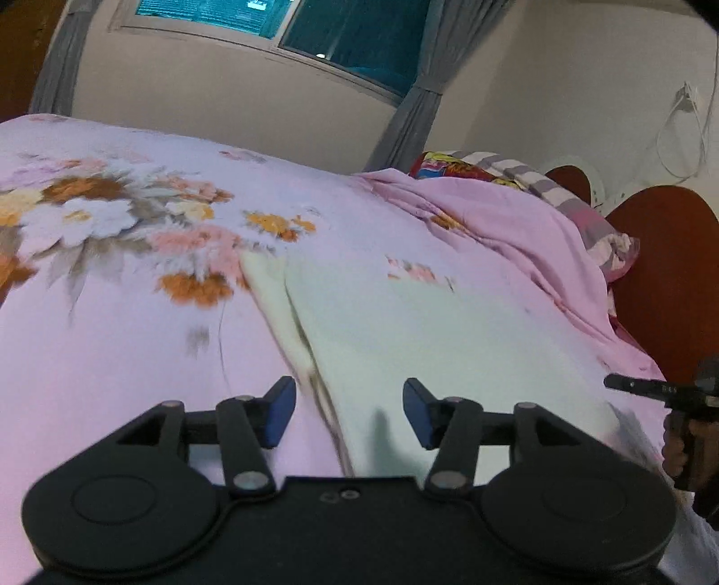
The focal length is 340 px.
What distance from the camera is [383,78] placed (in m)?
1.488

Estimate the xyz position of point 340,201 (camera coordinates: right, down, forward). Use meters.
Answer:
(-0.025, -0.208, 0.649)

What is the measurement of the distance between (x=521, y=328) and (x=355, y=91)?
1.523 m

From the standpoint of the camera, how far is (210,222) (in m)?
0.336

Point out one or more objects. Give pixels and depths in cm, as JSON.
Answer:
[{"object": "floral bed sheet", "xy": [135, 342], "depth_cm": 16.4}]

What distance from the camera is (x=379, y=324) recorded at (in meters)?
0.297

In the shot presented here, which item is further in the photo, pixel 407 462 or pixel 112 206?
pixel 112 206

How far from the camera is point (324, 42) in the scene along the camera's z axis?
1.292 meters

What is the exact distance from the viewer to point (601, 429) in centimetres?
29.3

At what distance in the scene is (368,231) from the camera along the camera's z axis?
0.538m

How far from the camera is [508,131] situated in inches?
58.03

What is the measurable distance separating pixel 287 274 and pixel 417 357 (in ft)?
0.463

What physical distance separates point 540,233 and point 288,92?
4.354 feet

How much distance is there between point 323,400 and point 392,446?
50 millimetres

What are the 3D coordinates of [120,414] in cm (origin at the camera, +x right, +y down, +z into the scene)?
(-11.2, 5.3, 12.4)

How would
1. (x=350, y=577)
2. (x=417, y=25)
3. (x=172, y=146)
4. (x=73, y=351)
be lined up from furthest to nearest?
(x=417, y=25)
(x=172, y=146)
(x=73, y=351)
(x=350, y=577)

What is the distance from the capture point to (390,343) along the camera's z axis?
0.276 meters

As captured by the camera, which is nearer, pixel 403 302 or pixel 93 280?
pixel 93 280
